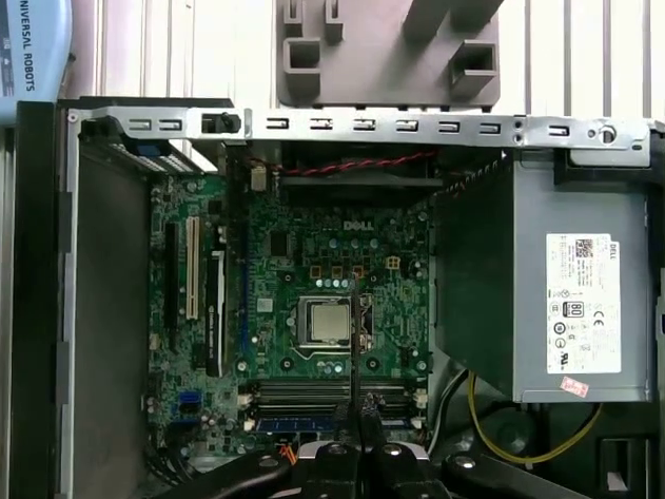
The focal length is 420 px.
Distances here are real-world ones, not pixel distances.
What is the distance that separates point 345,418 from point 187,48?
1.192 feet

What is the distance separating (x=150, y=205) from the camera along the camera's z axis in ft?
1.188

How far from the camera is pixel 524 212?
0.760ft

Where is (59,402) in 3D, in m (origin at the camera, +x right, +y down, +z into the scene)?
(-0.137, 0.077, 0.206)

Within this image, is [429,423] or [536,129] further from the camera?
[429,423]

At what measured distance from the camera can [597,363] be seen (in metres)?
0.230

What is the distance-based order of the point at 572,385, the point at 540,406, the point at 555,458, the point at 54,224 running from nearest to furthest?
the point at 54,224
the point at 572,385
the point at 555,458
the point at 540,406

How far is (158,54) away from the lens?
0.379 m

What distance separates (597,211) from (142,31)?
395 millimetres

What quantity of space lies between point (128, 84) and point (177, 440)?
0.316 meters

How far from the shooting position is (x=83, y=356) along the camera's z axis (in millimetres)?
263

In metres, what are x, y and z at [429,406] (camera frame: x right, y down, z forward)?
(0.087, 0.142, 0.373)

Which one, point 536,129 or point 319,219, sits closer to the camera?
point 536,129

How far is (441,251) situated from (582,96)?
0.208 metres

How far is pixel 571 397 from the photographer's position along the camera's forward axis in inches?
9.03

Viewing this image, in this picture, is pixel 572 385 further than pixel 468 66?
No

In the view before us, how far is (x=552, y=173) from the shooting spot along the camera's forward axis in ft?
0.764

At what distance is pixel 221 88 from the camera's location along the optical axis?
0.381m

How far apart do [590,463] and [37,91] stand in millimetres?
517

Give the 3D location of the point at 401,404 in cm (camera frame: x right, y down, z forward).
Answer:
(5.9, 13.5, 36.0)

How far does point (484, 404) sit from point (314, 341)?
0.169 m

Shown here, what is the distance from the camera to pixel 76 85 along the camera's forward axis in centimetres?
37.1

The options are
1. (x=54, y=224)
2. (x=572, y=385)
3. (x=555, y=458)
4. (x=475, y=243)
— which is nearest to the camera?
(x=54, y=224)
